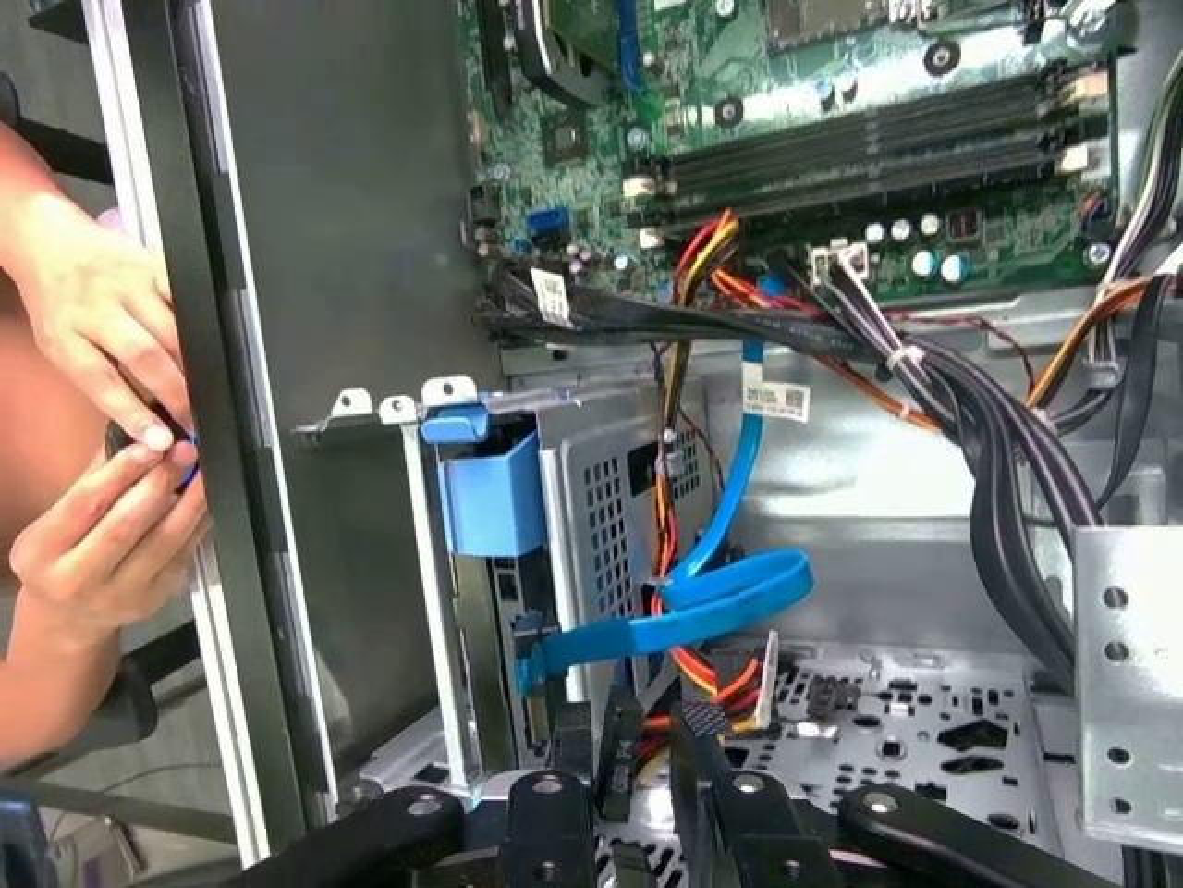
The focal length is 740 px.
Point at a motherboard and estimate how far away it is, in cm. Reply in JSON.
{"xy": [930, 137], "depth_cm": 24.8}
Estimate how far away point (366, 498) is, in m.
0.26
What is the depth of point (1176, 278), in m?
0.17
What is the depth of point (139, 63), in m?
0.20
